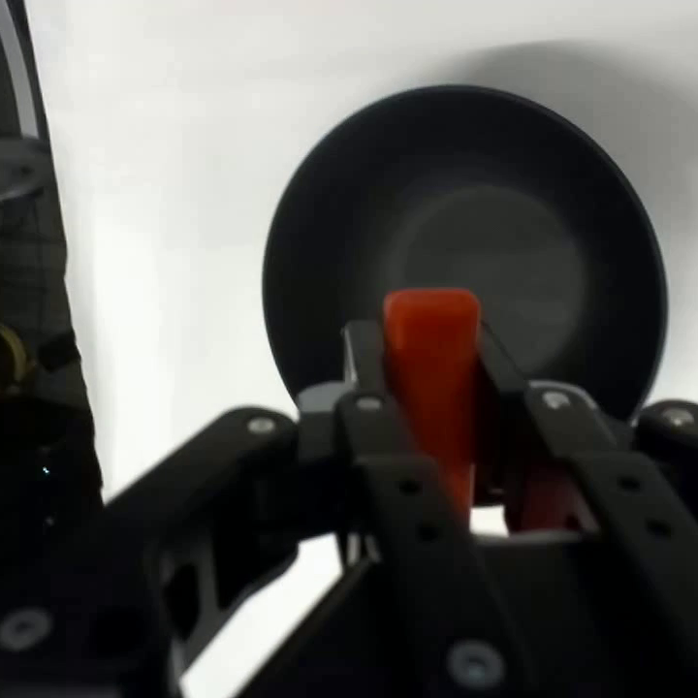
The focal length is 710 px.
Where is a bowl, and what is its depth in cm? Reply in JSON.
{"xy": [333, 213], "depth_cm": 38.7}
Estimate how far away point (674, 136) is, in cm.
32.2
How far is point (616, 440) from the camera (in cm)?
11.5
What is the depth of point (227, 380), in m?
0.520
